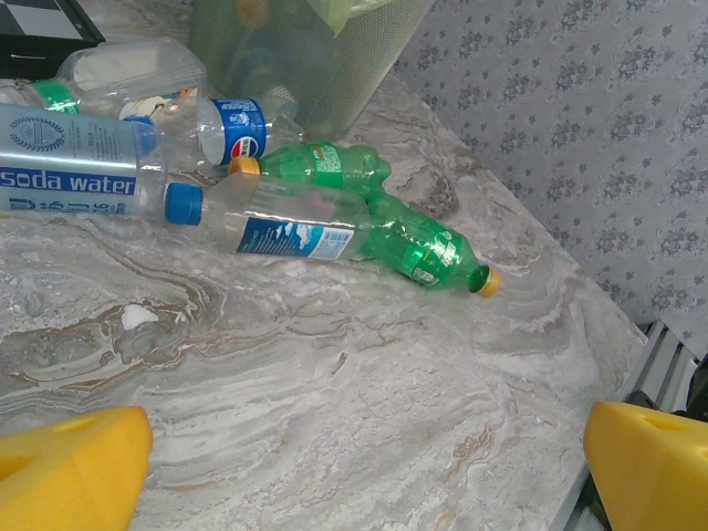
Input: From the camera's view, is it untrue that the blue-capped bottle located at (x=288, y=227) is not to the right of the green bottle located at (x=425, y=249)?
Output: no
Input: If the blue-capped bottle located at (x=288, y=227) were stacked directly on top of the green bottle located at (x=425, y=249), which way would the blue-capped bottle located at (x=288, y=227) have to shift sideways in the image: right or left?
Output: right
